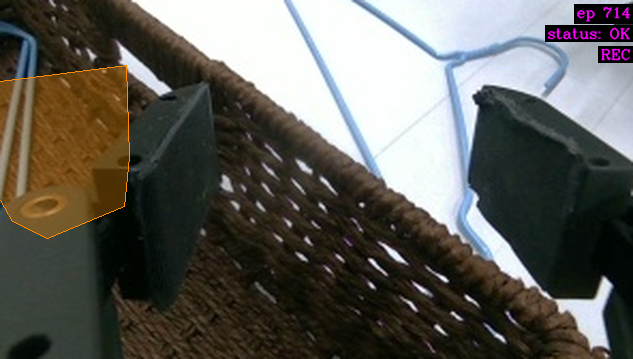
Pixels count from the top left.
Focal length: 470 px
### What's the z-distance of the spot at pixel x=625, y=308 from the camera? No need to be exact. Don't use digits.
seven centimetres

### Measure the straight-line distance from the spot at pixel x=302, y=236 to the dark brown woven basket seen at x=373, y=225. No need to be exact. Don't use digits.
four centimetres

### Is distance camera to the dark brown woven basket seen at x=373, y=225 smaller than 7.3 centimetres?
no

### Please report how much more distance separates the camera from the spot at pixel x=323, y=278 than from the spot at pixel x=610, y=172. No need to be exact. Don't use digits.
eleven centimetres

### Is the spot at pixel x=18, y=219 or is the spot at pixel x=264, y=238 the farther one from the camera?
the spot at pixel x=264, y=238

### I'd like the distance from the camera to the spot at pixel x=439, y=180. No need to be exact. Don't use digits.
twenty-nine centimetres

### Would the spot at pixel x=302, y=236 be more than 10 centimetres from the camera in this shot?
yes

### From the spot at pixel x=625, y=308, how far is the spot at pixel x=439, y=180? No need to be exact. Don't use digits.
twenty-two centimetres

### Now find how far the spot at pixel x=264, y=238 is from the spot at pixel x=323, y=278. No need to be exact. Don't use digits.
four centimetres

